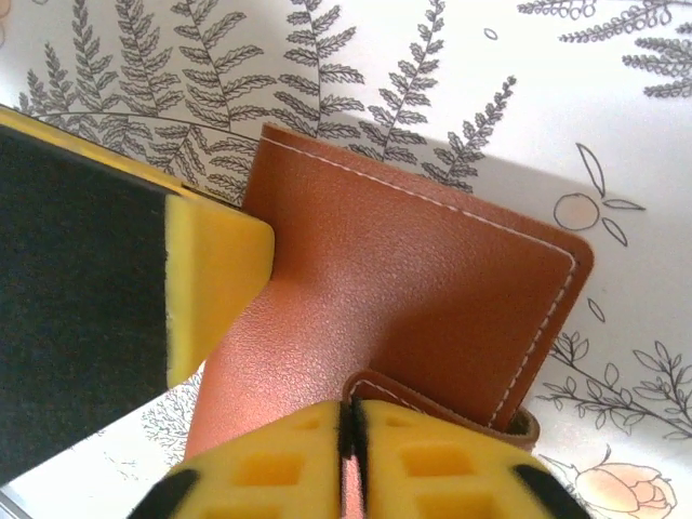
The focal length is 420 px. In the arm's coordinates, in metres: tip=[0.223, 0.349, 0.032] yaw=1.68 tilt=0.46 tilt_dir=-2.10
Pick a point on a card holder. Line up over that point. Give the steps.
Card holder: at (411, 281)
Where the gripper would land: (381, 381)
Gap right in the picture ~ 0.010 m
Gap up in the picture ~ 0.030 m
Picture right, in the arm's axes = (cos(yaw), sin(yaw)) = (cos(1.68), sin(1.68)) = (-0.109, 0.994)
Picture up, in the arm's axes = (-sin(yaw), cos(yaw)) = (-0.994, -0.109)
Move = gap right * picture right + gap up * picture up = 0.010 * (-0.109, 0.994) + 0.030 * (-0.994, -0.109) = (-0.031, 0.007) m
New position = tip + move = (0.223, 0.349) + (-0.031, 0.007) = (0.192, 0.356) m
Distance to move = sqrt((-0.031)**2 + 0.007**2) = 0.032 m
Lined up before the move (within 0.02 m)? 0.032 >= 0.02, so no
